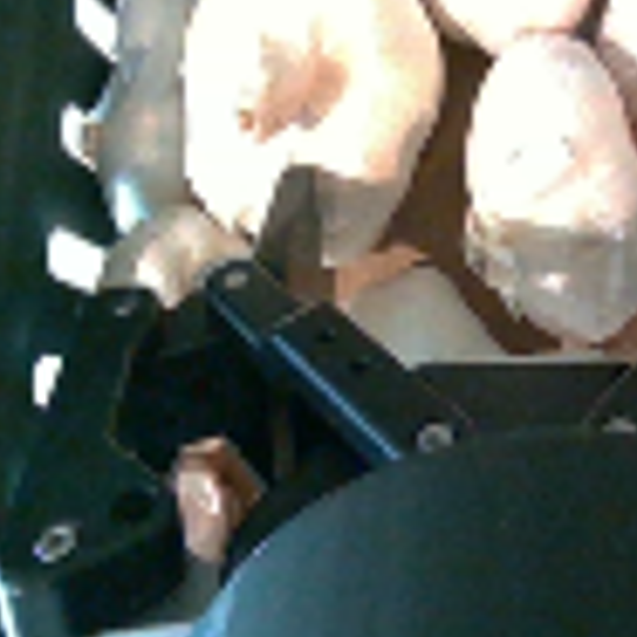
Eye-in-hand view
Estimate the camera's range to the surface at (407, 202).
Answer:
20.8 centimetres
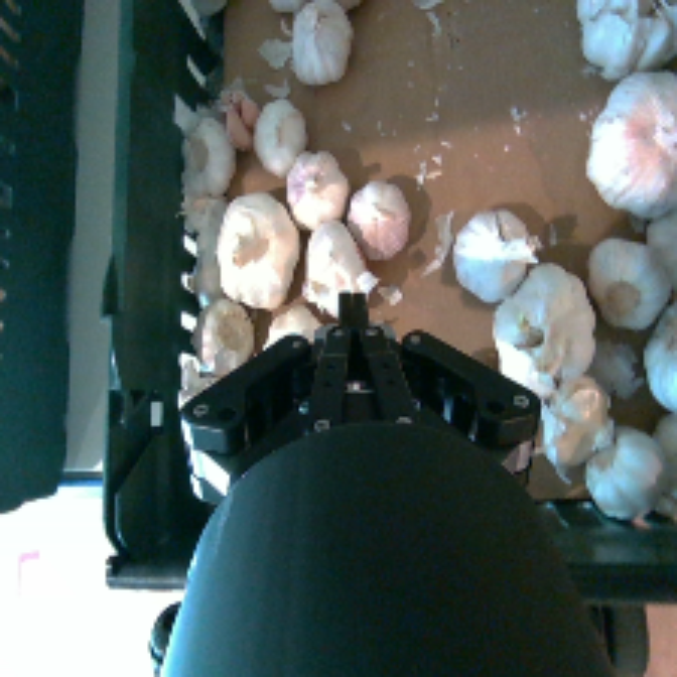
Estimate the camera's range to the surface at (113, 315).
Answer:
22.4 centimetres
